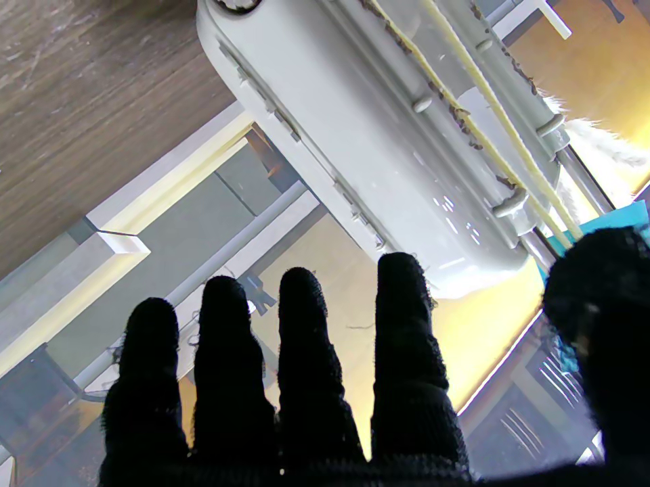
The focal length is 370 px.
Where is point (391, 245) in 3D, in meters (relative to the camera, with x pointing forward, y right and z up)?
(0.259, 0.044, -0.002)

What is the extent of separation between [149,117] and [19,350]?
13.58 inches

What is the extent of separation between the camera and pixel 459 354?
0.578 meters

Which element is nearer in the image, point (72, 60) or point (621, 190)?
point (72, 60)

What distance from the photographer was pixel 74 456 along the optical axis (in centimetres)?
42.2

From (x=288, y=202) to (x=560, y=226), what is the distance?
0.343 m

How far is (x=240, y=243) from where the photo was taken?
50.4cm

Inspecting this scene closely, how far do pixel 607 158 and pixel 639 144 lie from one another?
0.227 feet

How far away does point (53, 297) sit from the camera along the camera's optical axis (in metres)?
0.443

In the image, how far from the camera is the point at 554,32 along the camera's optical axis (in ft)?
2.008

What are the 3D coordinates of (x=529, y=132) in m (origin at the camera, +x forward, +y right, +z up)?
(0.285, 0.146, 0.080)

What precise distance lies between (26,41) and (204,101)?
0.256 meters

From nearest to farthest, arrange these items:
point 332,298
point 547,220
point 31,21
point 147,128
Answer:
point 31,21
point 547,220
point 147,128
point 332,298

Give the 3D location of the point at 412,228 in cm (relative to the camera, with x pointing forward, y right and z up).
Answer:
(24.4, 5.5, 1.0)

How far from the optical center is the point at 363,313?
53.6cm

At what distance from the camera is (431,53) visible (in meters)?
0.224

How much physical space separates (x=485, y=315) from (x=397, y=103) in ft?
1.544

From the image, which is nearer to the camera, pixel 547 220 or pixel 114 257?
pixel 547 220

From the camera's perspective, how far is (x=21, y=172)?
287mm

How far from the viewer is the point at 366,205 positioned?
0.815 feet

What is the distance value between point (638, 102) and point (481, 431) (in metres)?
0.576

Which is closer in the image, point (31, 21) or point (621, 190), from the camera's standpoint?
point (31, 21)

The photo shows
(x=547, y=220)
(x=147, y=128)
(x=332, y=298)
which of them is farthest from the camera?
(x=332, y=298)
